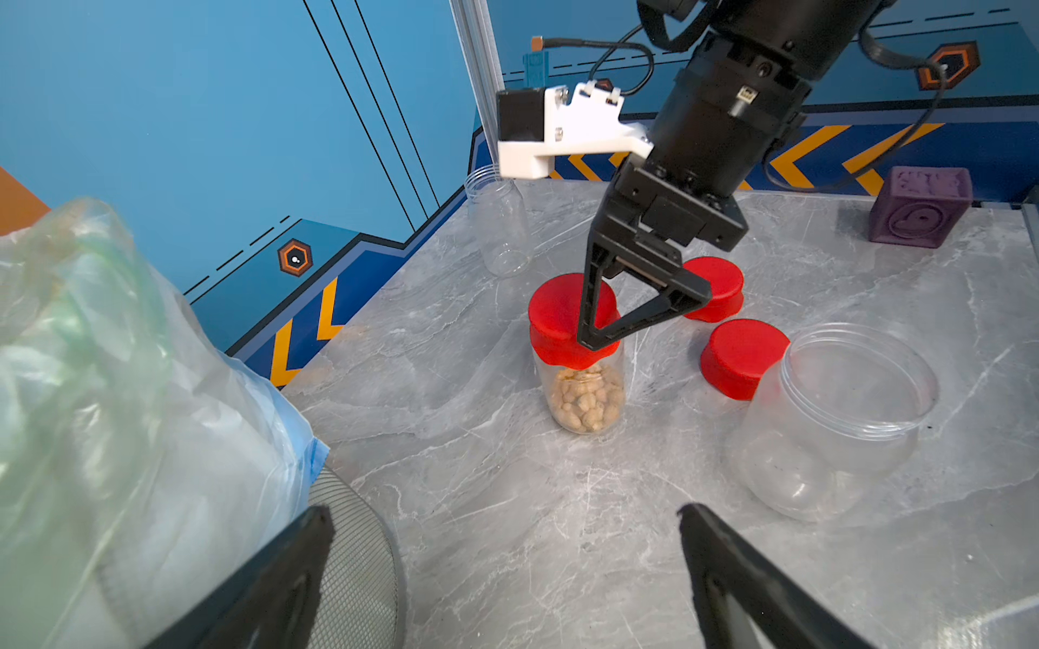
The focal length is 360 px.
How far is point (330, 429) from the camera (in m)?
0.420
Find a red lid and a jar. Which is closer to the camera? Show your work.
Red lid: pixel (748, 345), depth ≈ 32.6 cm
Jar: pixel (842, 404), depth ≈ 19.3 cm
Comparison: 19.3 < 32.6
Closer to the camera: jar
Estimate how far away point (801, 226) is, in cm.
44.3
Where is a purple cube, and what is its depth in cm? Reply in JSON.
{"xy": [925, 197], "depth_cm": 35.6}
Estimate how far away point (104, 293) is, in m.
0.118
